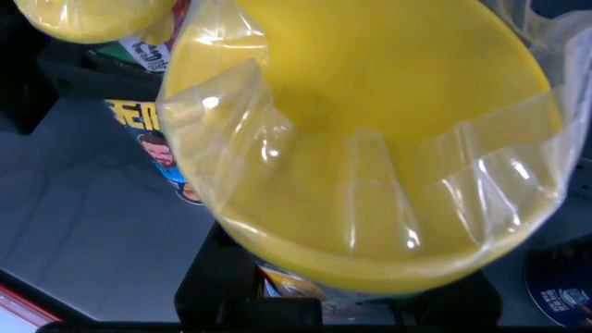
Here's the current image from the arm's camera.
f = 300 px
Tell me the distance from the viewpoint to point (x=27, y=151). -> approximately 0.320 m
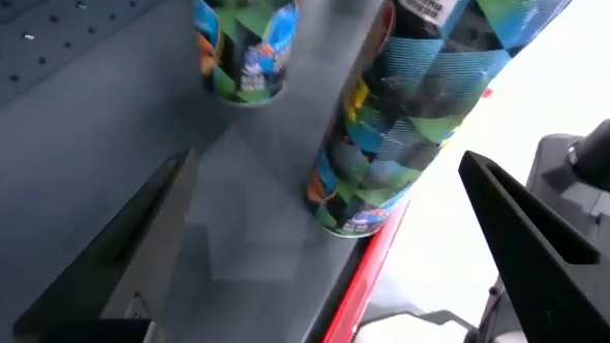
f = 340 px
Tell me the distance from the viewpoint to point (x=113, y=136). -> approximately 0.260 m
